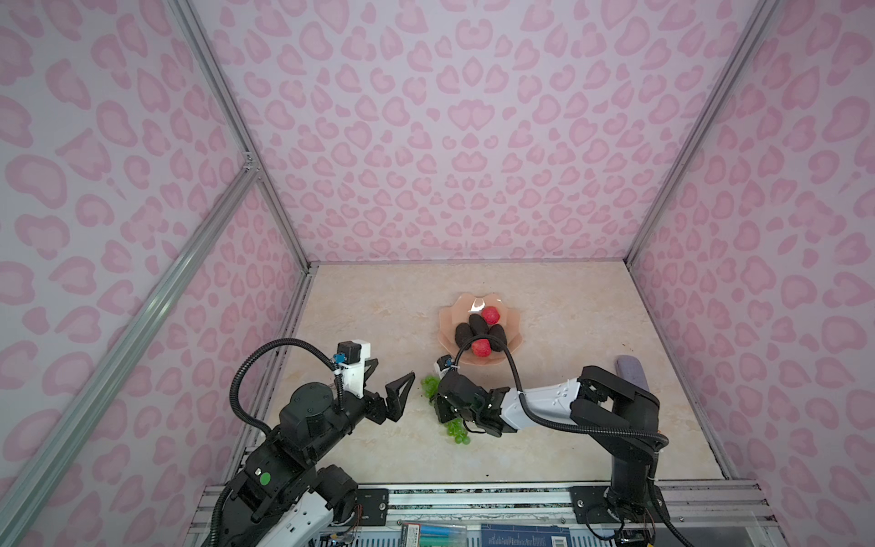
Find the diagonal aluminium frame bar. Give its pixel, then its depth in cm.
(247, 169), 92.1 cm
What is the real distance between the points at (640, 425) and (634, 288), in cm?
80.5
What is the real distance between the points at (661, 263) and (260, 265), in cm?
125.6
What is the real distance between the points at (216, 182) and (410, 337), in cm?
63.9
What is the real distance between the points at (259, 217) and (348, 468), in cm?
74.3
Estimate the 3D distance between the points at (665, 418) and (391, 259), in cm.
97.4
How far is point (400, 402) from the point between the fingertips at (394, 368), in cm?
7.9
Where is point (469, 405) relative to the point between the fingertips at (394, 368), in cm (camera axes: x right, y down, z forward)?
14.7, 8.1, 2.6
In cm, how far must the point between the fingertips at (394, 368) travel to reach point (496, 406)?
21.1
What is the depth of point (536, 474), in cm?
80.0
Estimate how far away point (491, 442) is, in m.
0.839
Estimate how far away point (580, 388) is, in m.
0.523
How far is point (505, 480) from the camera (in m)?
0.787
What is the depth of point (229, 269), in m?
0.876
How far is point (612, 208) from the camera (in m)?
1.105
